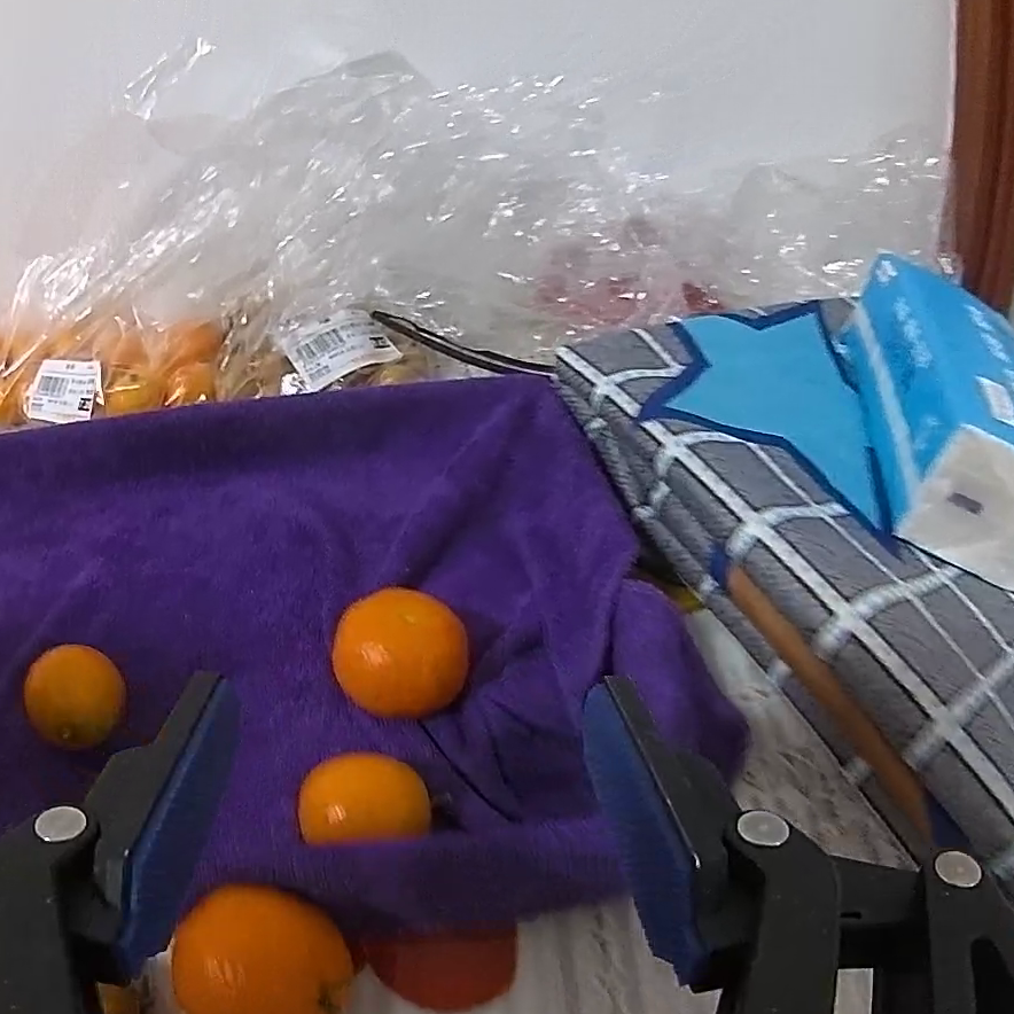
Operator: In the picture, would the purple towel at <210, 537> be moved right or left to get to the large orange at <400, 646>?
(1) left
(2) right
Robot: 2
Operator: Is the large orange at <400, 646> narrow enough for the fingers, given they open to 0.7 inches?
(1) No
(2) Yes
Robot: 1
